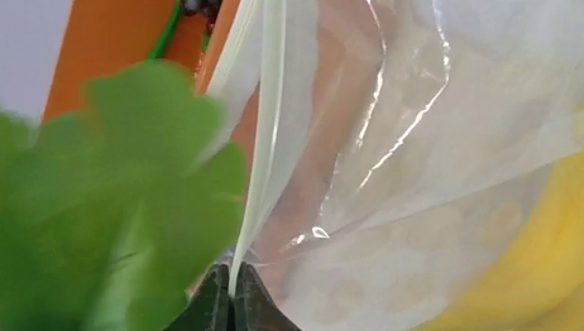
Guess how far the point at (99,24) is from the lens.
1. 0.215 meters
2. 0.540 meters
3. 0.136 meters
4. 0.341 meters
2
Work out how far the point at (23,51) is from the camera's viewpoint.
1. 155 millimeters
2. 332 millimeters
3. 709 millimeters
3
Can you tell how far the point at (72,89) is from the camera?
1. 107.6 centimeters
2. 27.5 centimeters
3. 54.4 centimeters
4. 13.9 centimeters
3
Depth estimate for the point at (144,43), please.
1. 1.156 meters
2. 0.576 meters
2
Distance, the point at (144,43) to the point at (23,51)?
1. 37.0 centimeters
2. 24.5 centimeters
2
